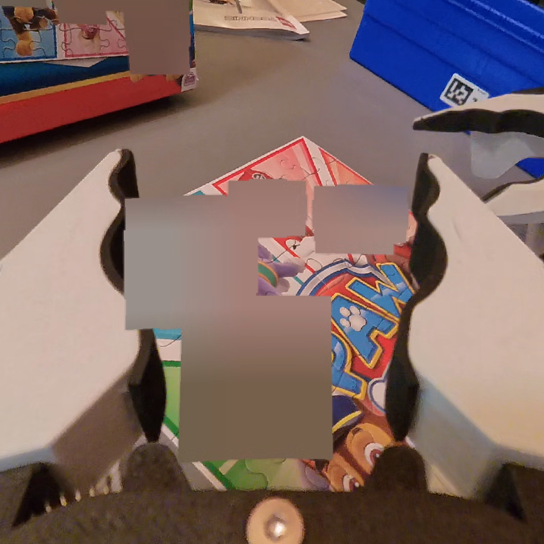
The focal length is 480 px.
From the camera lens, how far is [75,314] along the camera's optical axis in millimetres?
83

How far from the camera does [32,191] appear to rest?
0.248 m

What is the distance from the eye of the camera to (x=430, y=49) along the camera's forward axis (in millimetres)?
442

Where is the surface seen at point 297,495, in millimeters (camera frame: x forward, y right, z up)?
(58, 3, -24)

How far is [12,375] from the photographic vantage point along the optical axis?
74mm

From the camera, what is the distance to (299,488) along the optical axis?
0.653 ft

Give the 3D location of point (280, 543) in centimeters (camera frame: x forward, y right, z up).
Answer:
(5.8, 0.1, -2.9)

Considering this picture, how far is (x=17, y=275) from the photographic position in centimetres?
9.0

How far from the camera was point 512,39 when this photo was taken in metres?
0.390

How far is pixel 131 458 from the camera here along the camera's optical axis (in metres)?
0.065

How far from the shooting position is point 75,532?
5.5cm

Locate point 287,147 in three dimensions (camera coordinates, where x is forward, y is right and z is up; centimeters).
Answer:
(35.0, 1.2, 9.7)
